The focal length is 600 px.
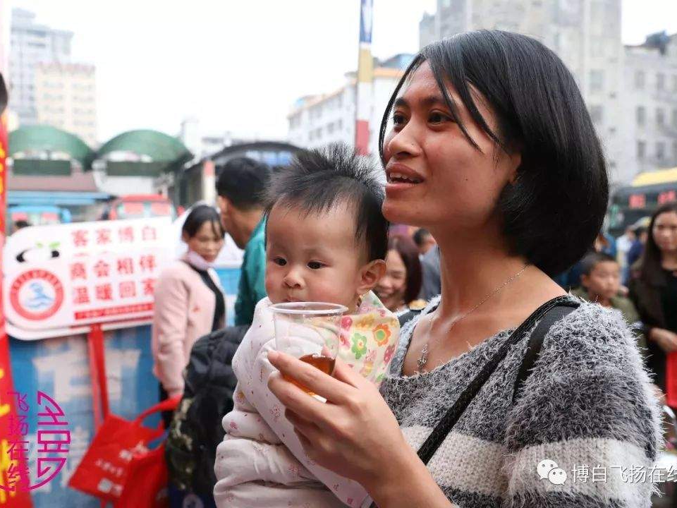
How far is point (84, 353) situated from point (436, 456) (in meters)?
3.34

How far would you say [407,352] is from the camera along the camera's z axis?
4.72 feet

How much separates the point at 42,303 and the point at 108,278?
43cm

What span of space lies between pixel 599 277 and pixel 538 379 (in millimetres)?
4235

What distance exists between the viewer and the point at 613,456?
2.97ft

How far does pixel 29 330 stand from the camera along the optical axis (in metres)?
3.64

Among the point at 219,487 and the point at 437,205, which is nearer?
the point at 437,205

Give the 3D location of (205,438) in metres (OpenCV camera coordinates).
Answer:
(-0.54, 0.75, 2.46)

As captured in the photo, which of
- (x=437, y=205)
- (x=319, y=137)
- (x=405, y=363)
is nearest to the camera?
(x=437, y=205)

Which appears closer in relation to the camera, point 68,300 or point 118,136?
point 68,300

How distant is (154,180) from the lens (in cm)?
1851

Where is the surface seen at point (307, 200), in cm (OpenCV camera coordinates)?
(-8, -14, 156)

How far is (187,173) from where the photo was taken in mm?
19537

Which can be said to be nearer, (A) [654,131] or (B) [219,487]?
(B) [219,487]

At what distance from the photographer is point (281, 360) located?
90 centimetres

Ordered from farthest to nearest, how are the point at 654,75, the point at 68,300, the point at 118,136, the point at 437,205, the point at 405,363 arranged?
the point at 654,75, the point at 118,136, the point at 68,300, the point at 405,363, the point at 437,205

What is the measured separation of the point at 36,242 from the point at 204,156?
15.2 metres

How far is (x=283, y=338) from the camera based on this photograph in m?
0.96

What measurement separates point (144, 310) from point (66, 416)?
81 centimetres

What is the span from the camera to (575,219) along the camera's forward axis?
48.2 inches

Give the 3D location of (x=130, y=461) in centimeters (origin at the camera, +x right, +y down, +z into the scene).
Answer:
(-98, 98, 284)

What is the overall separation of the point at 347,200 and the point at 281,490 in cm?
73

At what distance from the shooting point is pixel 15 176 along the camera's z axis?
17204 mm
